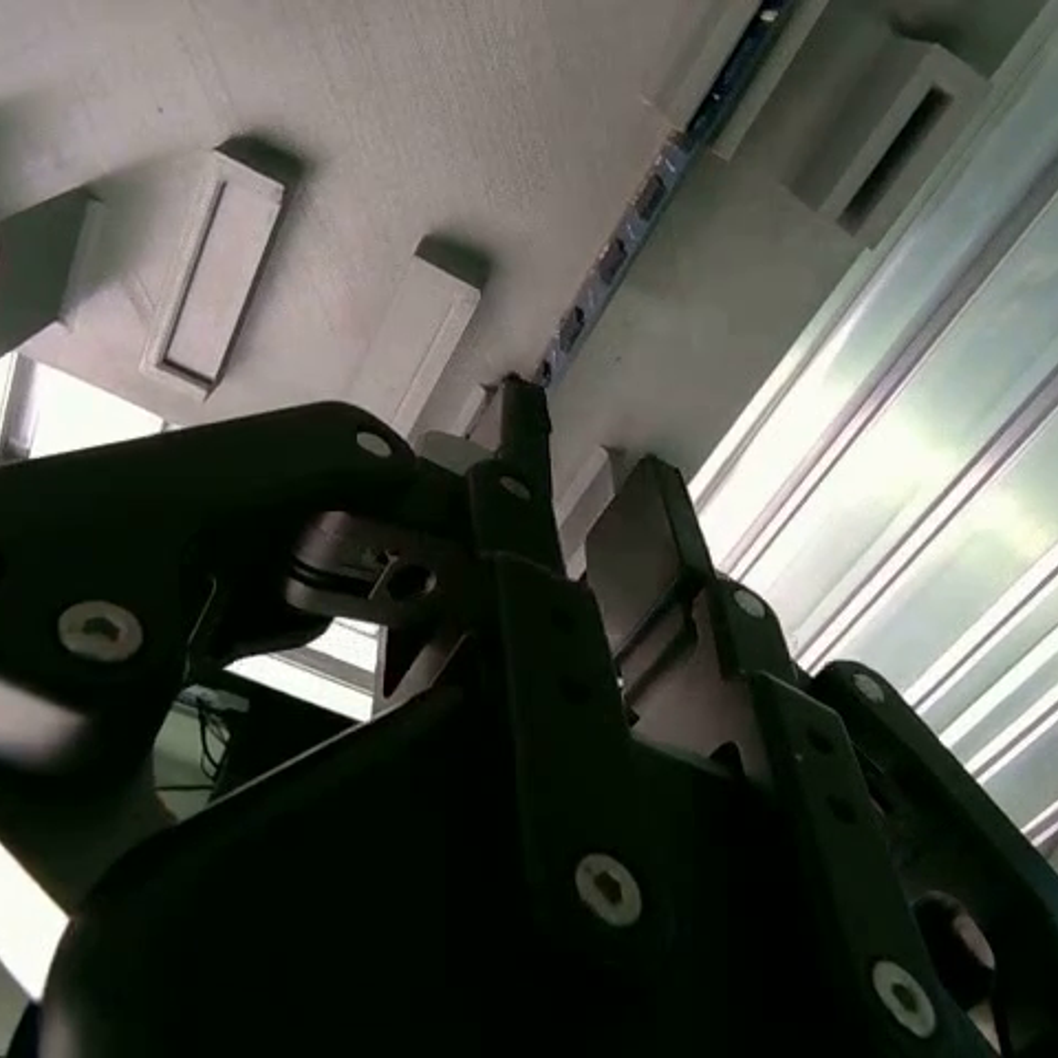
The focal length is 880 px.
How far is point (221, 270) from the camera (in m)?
0.197
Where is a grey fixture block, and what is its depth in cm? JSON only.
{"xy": [234, 221], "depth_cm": 19.0}
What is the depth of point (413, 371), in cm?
20.8
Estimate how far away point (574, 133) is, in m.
0.188
